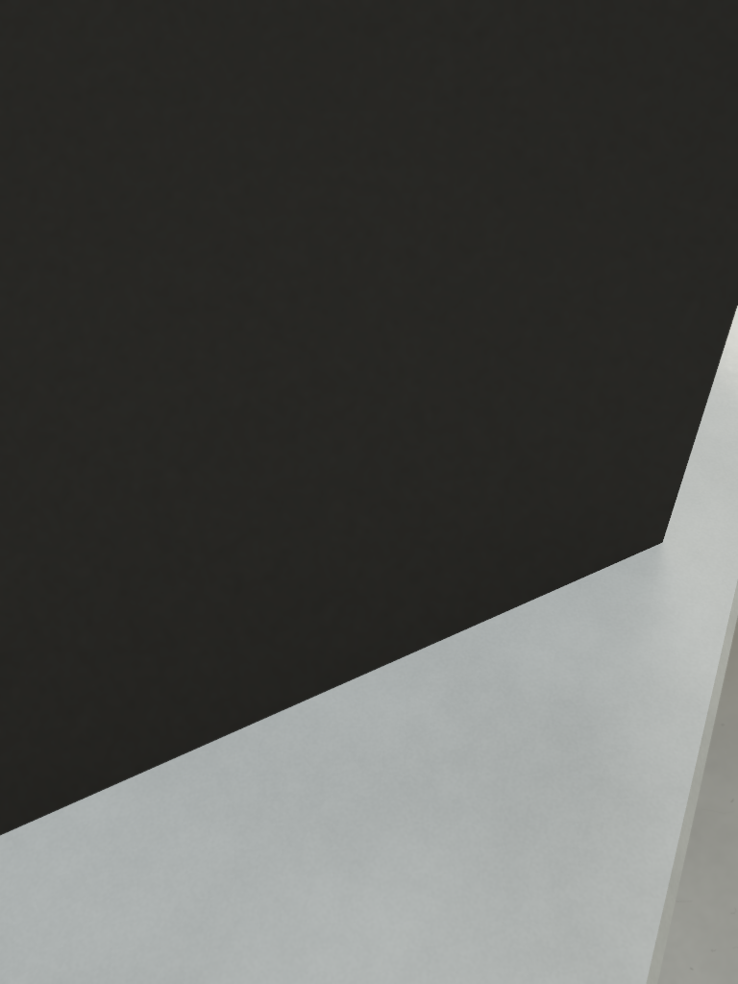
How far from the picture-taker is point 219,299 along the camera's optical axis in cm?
12.1

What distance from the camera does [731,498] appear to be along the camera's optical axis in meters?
0.237

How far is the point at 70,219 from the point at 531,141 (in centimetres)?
6.7

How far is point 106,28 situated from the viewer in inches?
3.73

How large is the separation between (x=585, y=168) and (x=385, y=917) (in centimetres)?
13.1

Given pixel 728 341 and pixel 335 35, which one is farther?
pixel 728 341

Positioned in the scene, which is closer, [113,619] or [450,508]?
[113,619]

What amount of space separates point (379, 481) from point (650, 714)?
81 millimetres

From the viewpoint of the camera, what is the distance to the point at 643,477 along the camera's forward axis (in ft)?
0.662

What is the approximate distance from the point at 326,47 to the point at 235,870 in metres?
0.137

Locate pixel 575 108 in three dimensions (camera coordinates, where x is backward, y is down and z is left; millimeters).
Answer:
(-130, -56, -30)

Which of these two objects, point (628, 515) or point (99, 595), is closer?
point (99, 595)

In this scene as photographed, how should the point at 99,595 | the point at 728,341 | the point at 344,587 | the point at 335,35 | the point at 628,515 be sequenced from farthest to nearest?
1. the point at 728,341
2. the point at 628,515
3. the point at 344,587
4. the point at 99,595
5. the point at 335,35

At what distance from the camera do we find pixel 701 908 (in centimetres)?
74.9

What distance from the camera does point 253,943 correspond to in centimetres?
15.6

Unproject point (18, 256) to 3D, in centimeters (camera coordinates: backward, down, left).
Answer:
(-10.5, -2.8, 4.1)

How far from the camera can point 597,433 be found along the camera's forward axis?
0.600 ft

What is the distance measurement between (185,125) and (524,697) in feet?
0.443

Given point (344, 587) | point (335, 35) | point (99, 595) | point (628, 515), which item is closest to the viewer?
point (335, 35)

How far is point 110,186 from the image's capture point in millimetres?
105

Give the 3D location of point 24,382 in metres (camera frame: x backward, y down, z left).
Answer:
(-0.115, -0.014, 0.044)

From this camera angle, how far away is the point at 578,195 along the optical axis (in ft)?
0.462

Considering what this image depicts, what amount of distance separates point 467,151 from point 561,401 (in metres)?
0.059
